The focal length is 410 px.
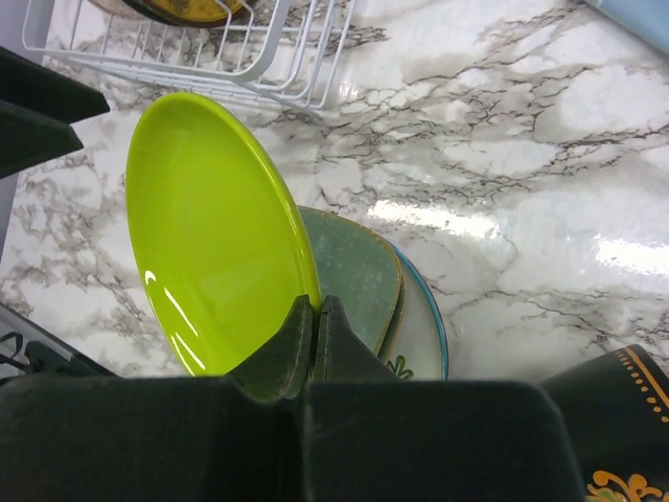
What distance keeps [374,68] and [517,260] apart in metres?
0.191

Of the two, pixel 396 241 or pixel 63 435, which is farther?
pixel 396 241

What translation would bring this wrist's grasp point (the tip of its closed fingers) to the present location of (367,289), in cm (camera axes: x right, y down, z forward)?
(2.6, 0.4, 11.9)

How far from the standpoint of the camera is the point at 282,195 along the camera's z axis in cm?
12.9

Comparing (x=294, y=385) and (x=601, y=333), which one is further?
(x=601, y=333)

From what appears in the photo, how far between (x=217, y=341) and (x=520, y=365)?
192 millimetres

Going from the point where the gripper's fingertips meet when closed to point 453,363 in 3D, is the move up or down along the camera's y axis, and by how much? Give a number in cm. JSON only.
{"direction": "down", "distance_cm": 5.8}

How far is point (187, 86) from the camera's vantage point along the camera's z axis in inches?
17.26

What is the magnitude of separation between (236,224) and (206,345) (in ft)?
0.252

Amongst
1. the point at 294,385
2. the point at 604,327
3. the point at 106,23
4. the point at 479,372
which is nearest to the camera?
the point at 294,385

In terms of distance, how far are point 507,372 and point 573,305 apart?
6.0 cm

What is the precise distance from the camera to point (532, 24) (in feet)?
0.919

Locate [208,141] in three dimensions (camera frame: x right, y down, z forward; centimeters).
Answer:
(-5.4, -4.7, 17.3)

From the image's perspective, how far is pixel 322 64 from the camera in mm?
361

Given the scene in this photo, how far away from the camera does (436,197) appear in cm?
30.3

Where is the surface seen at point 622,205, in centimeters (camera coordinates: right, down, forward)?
(17.4, -2.9, 24.8)

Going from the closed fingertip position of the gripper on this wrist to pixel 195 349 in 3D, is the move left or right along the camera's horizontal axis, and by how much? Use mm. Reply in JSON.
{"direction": "left", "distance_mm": 70}

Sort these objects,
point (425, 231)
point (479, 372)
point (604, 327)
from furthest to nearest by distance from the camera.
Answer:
point (425, 231) > point (479, 372) > point (604, 327)

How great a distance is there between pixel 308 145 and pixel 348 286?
5.68 inches

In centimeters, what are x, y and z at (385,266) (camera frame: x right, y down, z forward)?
(3.0, 0.8, 25.5)

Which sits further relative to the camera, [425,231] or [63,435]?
[425,231]

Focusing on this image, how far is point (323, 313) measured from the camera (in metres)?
0.123

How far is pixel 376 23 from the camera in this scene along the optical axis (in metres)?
0.338

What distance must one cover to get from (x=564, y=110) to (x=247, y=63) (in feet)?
0.952

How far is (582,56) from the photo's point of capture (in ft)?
0.866

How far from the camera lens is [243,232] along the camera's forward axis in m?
0.181

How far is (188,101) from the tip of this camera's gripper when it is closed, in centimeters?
9.3
